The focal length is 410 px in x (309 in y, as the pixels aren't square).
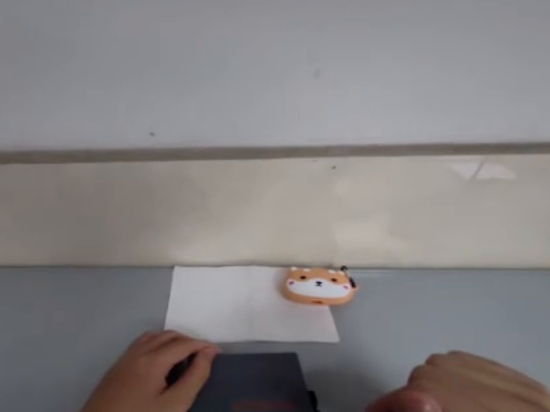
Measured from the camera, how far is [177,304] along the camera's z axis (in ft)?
1.333

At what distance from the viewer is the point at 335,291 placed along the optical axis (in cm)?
41.6

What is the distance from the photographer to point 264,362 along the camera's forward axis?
327 millimetres

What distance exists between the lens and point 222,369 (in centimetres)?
31.5

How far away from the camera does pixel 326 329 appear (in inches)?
15.66

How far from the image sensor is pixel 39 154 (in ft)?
1.192

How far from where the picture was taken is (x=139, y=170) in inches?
15.07

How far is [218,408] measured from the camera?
29.1 centimetres

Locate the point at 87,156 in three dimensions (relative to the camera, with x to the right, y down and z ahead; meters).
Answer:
(-0.177, -0.061, 0.369)

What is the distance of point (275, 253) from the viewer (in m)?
0.457
